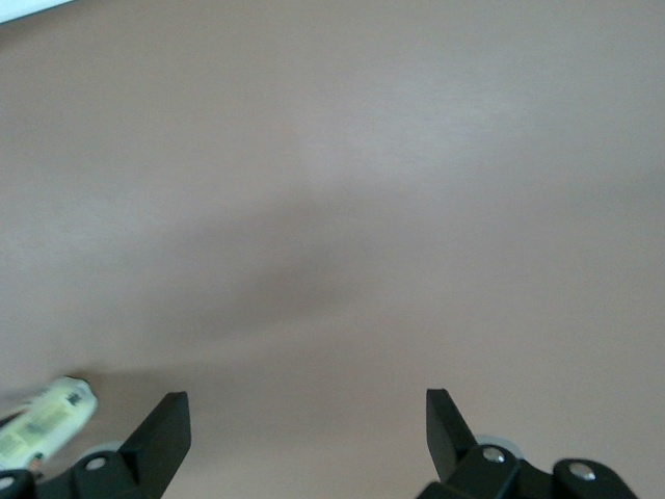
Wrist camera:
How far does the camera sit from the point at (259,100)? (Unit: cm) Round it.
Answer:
Roughly 46 cm
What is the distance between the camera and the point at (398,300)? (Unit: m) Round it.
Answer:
Roughly 0.49 m
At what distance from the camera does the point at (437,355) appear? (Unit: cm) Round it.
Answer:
Roughly 50 cm
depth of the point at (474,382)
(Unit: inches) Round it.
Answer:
Roughly 20 in
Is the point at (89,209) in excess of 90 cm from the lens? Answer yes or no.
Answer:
No
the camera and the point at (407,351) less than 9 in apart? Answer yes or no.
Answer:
No
